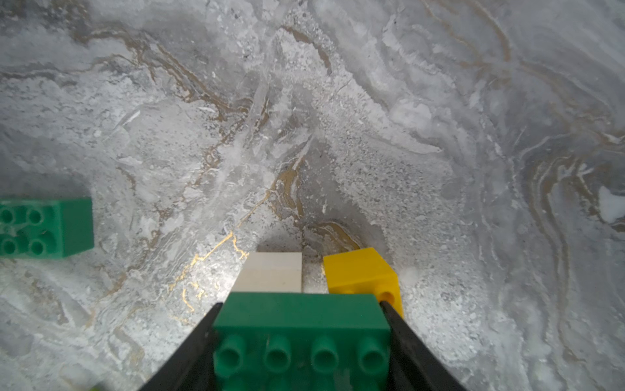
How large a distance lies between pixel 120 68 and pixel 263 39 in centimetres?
8.0

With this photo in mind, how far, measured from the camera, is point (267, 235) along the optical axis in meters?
0.126

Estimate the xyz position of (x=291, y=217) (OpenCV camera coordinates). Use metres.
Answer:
(-0.007, 0.014, 0.125)

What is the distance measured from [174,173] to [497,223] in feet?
0.604

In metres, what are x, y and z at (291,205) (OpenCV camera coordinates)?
(-0.006, 0.007, 0.125)

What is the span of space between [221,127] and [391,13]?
0.351ft

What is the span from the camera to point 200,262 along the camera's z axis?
0.129 m

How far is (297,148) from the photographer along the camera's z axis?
12.2 centimetres

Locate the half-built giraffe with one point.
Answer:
(272,272)

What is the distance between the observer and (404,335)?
0.237ft

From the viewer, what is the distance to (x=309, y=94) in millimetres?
119

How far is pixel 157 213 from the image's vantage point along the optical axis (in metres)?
0.127

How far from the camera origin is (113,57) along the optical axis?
0.120 m

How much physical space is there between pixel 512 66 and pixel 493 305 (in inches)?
4.86

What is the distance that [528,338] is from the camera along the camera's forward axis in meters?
0.128
